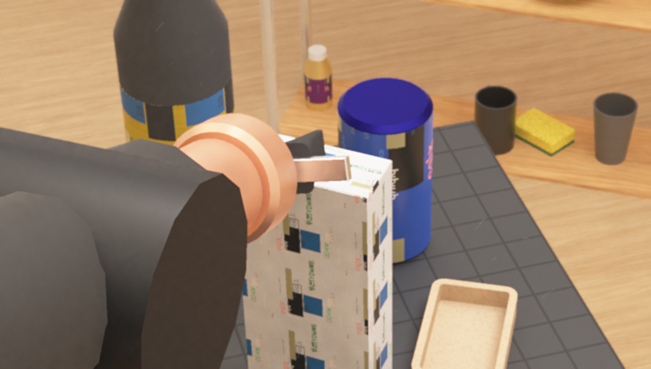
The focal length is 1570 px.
Measured from the camera, the closer of the point at 16,355 and the can at 398,138 is the point at 16,355.
From the camera's viewpoint, the closer of the point at 455,249 and the point at 421,76 is the point at 455,249.
Of the point at 343,108 and the point at 606,118, nearest the camera position is the point at 343,108.
As the crow flies, the point at 421,76 to the can at 398,138 is 171 cm.
Seen from the camera, the point at 631,303 lies at a depth of 226 cm.
The point at 403,213 appears at a camera distance of 109 cm.
The Euclidean distance from the point at 631,303 to the point at 455,249 measures 119 cm.
